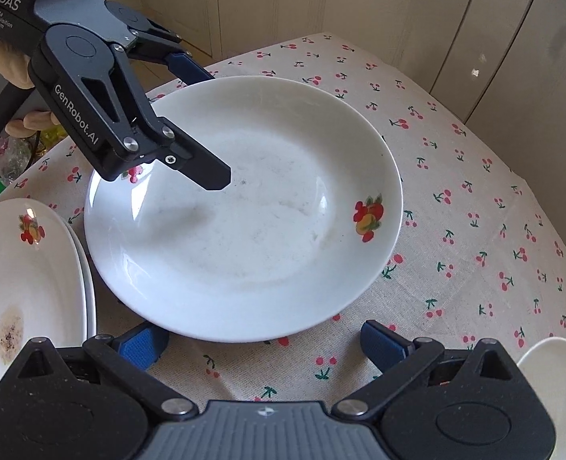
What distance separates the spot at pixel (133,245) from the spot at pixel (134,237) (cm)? A straight line from the spot at pixel (133,245) to the spot at pixel (134,237) would be 0.7 cm long.
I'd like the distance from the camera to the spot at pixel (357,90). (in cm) The image puts the spot at pixel (357,90) at a depth of 24.7 cm.
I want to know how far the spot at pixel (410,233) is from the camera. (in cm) In camera coordinates, the spot at pixel (410,233) has a depth of 18.2 cm.
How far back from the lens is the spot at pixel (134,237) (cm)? Measured from the camera, the spot at pixel (134,237) is 15.6 cm away.
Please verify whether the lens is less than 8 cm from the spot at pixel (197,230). no
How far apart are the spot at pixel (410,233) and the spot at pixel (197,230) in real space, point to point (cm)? Measured in 3D, the distance from the spot at pixel (410,233) to the spot at pixel (197,230) is 13.5 cm.
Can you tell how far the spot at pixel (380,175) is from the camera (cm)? The depth at the spot at pixel (380,175) is 16.8 cm.
